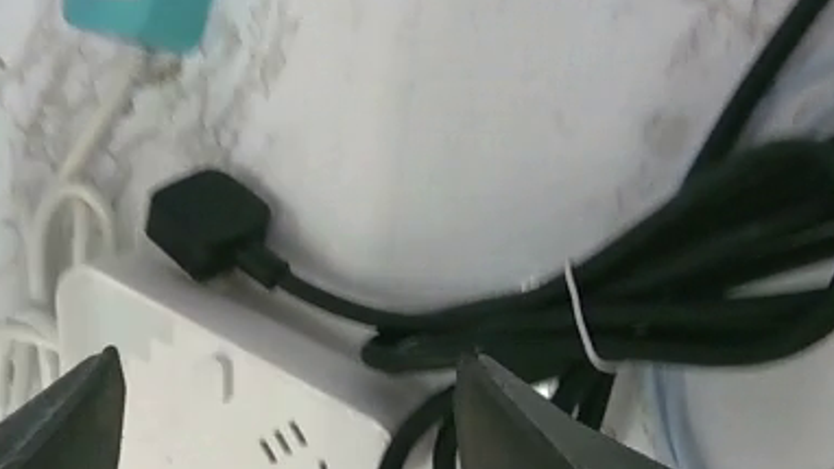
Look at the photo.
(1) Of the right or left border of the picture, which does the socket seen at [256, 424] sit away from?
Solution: right
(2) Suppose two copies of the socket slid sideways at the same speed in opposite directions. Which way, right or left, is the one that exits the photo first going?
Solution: left
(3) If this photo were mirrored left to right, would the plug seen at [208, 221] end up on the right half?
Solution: yes
